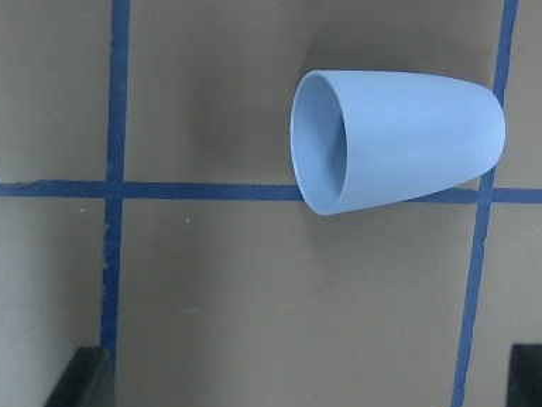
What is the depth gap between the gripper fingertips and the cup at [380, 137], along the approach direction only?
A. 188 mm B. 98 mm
A
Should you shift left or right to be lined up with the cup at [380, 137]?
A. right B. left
A
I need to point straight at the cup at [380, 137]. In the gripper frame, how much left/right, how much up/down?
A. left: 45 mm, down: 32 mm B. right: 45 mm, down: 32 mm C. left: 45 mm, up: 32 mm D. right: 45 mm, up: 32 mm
D
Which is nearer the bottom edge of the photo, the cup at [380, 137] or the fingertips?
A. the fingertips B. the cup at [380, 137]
A
